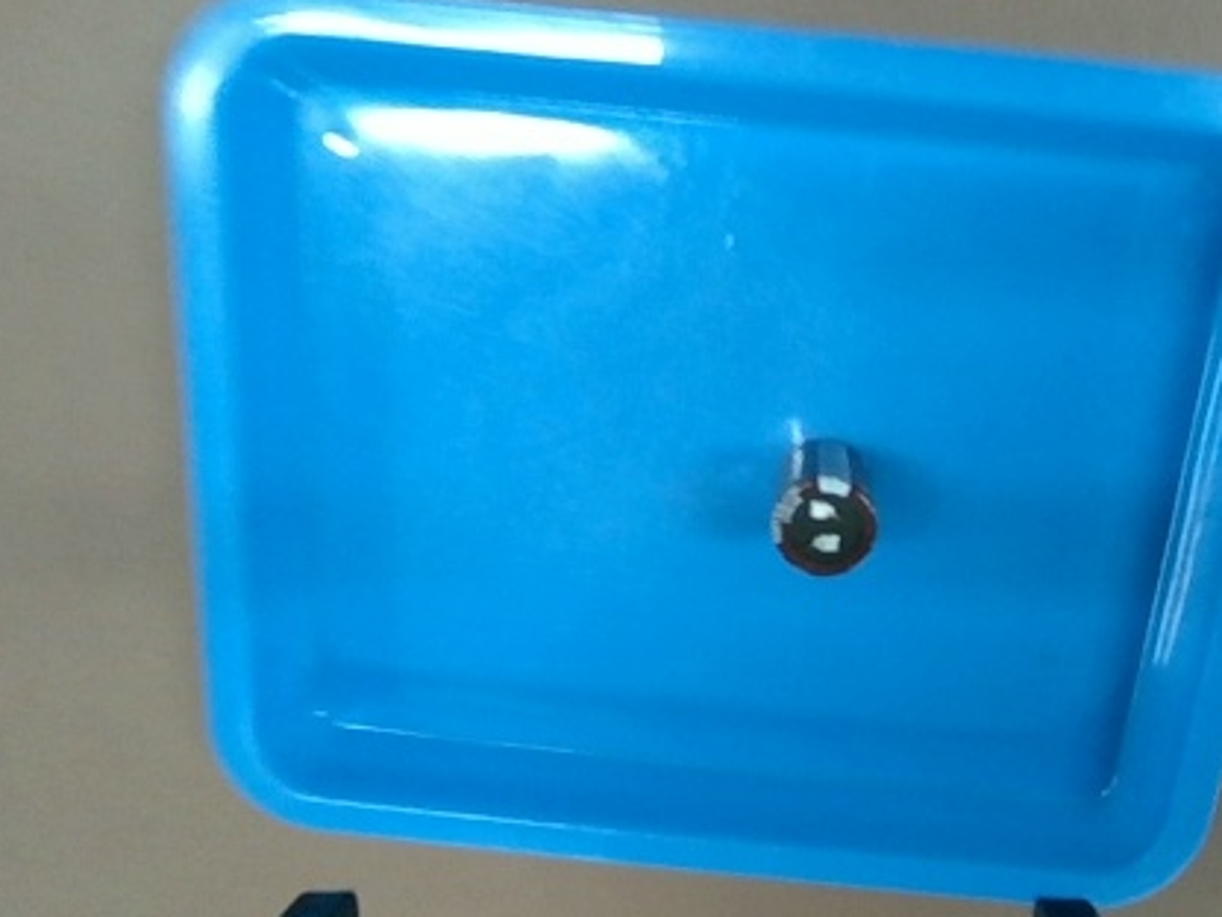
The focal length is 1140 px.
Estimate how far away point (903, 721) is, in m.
0.40
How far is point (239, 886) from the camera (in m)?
0.43
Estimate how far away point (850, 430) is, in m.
0.36
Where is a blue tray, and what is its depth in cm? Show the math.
Pixel: (539, 274)
Edge pixels: (689, 865), (777, 32)
Apparent size = √((777 − 689)² + (865 − 32)²) = 838 px
Actual size ≈ 26.1 cm
Distance = focal length × actual size / apparent size = 1140 × 26.1 / 838 = 35.5 cm
